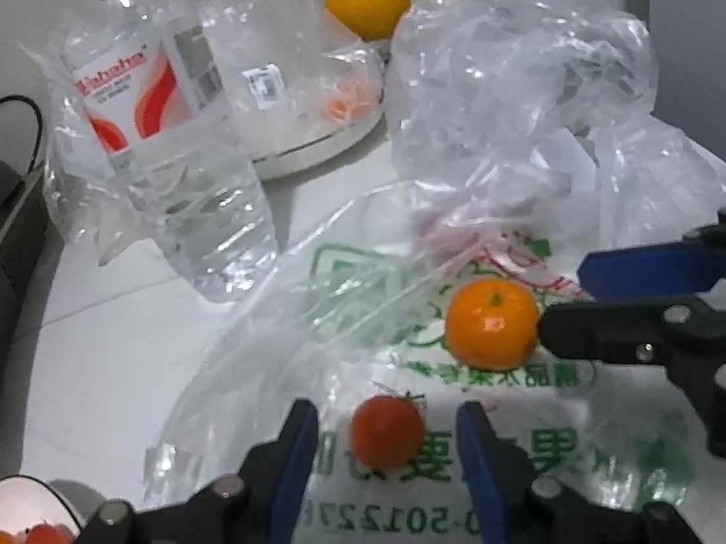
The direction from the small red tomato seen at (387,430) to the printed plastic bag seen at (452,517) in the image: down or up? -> down
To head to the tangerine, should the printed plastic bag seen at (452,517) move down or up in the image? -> up
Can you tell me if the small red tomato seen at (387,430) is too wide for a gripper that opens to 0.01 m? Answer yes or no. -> yes
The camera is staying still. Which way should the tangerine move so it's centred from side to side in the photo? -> left
